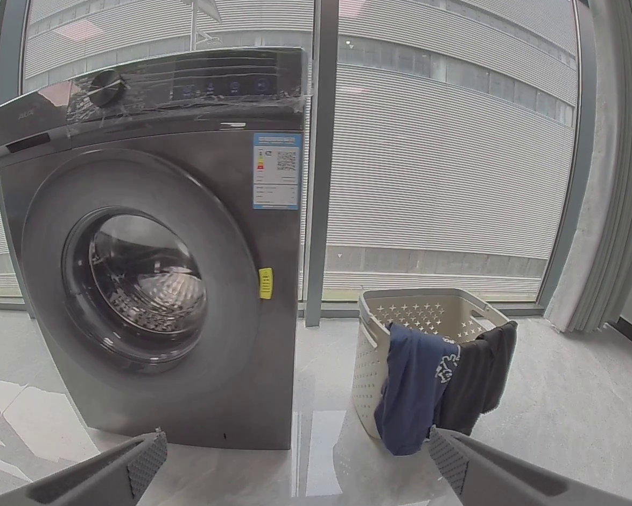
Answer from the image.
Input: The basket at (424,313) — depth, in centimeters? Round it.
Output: It's 83 cm away.
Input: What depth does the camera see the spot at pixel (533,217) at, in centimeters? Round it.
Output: Somewhere near 137 cm.
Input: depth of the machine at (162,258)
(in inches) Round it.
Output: I'd estimate 18 in.
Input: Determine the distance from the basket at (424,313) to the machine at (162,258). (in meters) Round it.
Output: The distance is about 0.74 m.
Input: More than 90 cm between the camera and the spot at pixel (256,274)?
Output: No
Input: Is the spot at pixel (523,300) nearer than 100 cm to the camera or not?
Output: No
